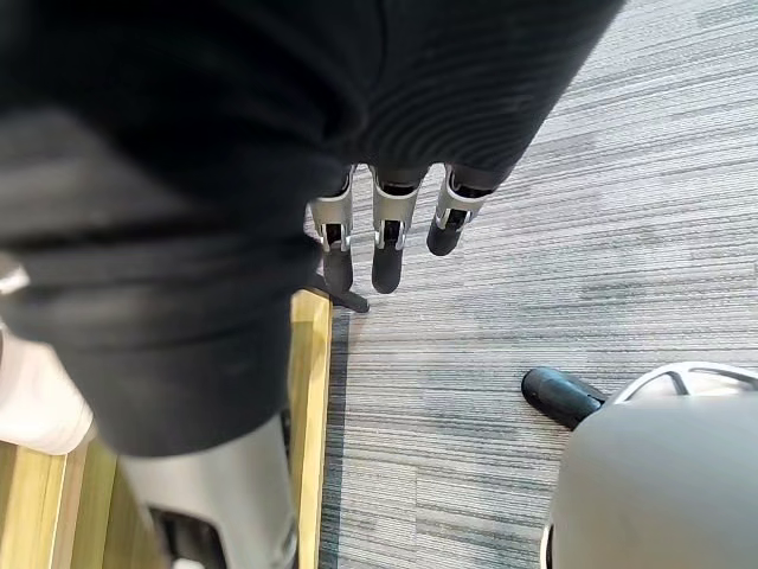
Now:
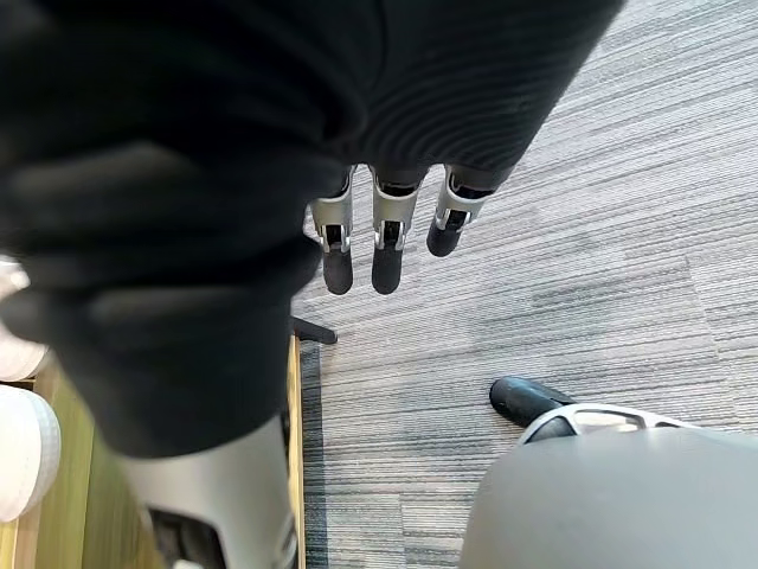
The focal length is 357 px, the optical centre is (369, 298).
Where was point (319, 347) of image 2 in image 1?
[349, 315]
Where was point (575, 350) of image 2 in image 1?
[619, 348]
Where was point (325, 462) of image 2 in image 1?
[345, 427]
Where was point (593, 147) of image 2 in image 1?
[672, 133]
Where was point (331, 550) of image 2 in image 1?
[343, 510]
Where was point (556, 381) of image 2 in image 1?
[594, 377]
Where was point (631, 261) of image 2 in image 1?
[696, 262]
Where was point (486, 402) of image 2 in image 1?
[516, 390]
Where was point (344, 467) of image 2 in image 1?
[363, 434]
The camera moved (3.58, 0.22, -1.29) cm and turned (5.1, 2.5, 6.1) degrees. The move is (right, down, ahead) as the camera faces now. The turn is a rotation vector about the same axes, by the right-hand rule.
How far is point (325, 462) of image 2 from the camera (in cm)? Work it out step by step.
Same point in image 1: (345, 427)
Lens distortion: small
With the camera's turn undone = (345, 427) rotated by (-5.1, -2.5, -6.1) degrees = (344, 467)
Disparity in x = 344 - 325 = 19 px
Pixels from centre = 344 - 369 = -25 px
Depth = (focal length · move right - pixels from centre · move ahead) / disparity = (357 · 3.58 - (-25) · (-1.29)) / 19 = (1278.06 - 32.25) / 19 = 1245.81 / 19 = 65.6 cm
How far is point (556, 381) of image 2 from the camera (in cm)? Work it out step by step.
Same point in image 1: (594, 377)
Lens distortion: small
With the camera's turn undone = (594, 377) rotated by (-5.1, -2.5, -6.1) degrees = (586, 385)
Disparity in x = 586 - 556 = 30 px
Pixels from centre = 586 - 369 = 217 px
Depth = (focal length · move right - pixels from centre · move ahead) / disparity = (357 · 3.58 - 217 · (-1.29)) / 30 = (1278.06 - (-279.93)) / 30 = 1557.99 / 30 = 51.9 cm
